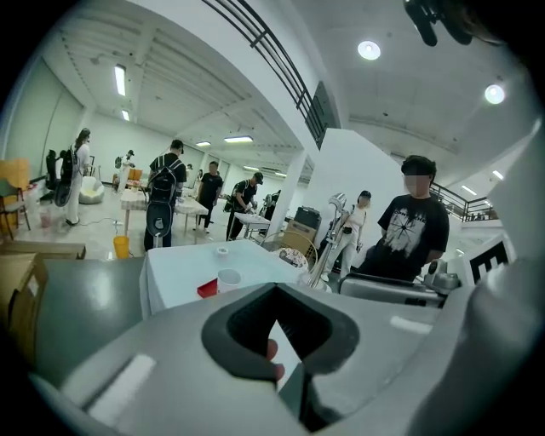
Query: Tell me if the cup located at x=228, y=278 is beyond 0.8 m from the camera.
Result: No.
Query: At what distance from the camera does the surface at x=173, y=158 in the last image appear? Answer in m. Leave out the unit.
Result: 1.30
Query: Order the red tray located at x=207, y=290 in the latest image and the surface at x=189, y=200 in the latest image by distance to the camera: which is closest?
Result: red tray located at x=207, y=290 in the latest image
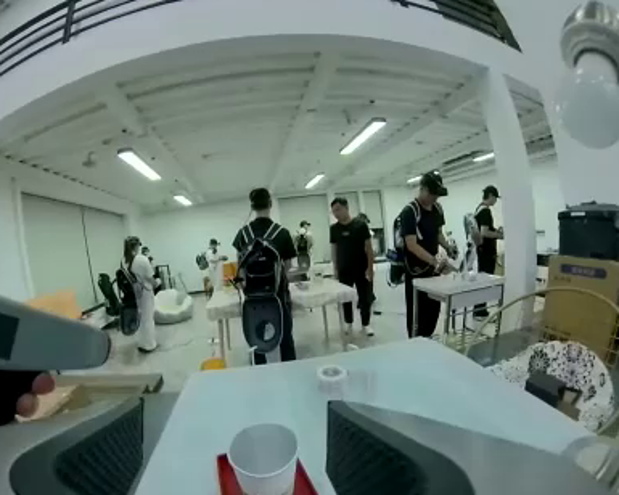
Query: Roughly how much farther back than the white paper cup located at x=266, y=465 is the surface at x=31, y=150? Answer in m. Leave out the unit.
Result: 1.45
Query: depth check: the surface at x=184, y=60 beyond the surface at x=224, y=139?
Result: No.
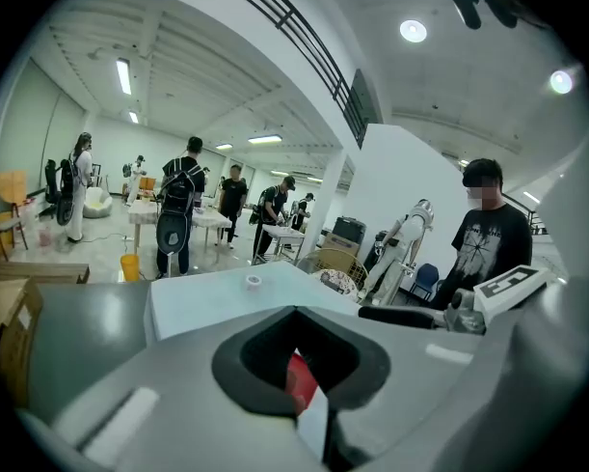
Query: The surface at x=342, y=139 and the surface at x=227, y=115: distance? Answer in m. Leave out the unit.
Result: 2.54
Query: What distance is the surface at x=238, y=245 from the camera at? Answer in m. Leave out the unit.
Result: 3.08
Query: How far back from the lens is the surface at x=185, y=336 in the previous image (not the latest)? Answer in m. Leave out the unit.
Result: 3.04
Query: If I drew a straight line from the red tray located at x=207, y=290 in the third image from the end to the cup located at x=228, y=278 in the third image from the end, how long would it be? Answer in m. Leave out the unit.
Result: 0.09
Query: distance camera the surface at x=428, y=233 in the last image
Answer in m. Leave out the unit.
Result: 2.23
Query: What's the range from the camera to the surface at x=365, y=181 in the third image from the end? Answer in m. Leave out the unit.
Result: 2.67
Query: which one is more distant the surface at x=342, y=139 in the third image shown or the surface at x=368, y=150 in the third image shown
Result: surface at x=368, y=150 in the third image shown
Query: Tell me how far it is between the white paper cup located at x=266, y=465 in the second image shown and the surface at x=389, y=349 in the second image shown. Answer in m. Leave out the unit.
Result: 0.43
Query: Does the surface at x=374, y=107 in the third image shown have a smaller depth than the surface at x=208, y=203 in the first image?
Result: No.
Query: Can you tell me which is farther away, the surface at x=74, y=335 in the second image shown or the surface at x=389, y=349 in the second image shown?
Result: surface at x=389, y=349 in the second image shown
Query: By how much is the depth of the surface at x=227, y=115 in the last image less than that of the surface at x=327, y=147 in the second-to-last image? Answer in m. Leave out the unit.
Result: 1.88
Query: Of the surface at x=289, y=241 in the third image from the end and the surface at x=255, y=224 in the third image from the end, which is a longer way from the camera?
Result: surface at x=289, y=241 in the third image from the end
